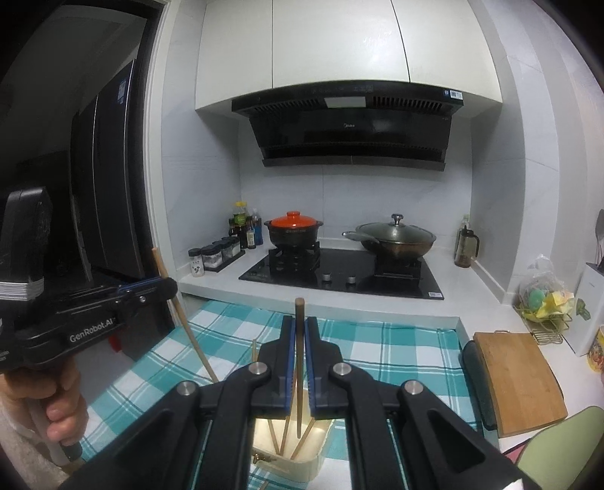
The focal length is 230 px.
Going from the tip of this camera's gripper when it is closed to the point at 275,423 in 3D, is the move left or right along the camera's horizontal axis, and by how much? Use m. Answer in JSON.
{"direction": "left", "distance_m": 0.045}

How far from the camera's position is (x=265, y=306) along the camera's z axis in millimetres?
748

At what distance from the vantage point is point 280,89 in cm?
67.6

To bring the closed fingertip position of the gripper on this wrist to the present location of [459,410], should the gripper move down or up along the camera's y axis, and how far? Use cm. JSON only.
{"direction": "down", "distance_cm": 28.1}

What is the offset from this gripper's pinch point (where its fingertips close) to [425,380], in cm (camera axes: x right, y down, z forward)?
(29.2, 24.1, 29.6)

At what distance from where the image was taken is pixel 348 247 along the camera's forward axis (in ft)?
3.816

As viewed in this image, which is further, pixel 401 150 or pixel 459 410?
pixel 401 150

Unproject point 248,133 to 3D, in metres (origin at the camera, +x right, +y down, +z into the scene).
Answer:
(-0.279, -0.706, 1.132)

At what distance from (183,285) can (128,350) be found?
1113 millimetres

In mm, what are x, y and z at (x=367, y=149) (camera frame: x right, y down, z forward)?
(303, -490, 902)

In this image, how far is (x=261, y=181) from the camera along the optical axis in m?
1.209

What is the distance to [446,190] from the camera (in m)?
0.925

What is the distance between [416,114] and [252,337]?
99.4 centimetres

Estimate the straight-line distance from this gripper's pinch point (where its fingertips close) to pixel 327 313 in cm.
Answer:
57.2

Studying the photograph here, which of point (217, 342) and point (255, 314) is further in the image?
point (255, 314)

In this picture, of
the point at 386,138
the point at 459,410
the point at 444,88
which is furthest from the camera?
the point at 386,138

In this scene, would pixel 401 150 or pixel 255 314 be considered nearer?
pixel 255 314

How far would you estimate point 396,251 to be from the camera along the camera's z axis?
743 mm

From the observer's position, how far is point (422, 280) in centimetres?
77.2

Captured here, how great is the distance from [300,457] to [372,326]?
0.432 meters

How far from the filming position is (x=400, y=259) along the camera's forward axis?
771 mm

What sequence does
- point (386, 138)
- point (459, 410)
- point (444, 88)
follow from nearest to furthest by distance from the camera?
point (459, 410) < point (444, 88) < point (386, 138)

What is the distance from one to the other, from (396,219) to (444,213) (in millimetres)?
395

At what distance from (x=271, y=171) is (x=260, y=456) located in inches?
47.48

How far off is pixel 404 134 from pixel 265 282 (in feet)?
2.677

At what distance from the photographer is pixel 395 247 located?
0.732m

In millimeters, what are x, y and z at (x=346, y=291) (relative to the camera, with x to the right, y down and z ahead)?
(158, 102, 744)
